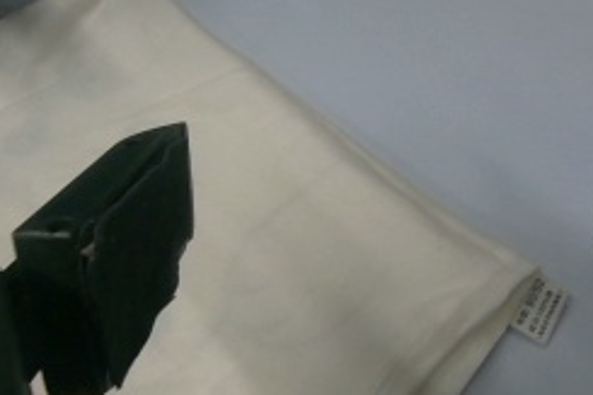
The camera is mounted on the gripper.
[request] Let me know the length of the small white label seen at (540,311).
[reply] 1.8 cm
[request] The fabric seen at (337,316) is how far from the camera?
[reply] 17.1 cm
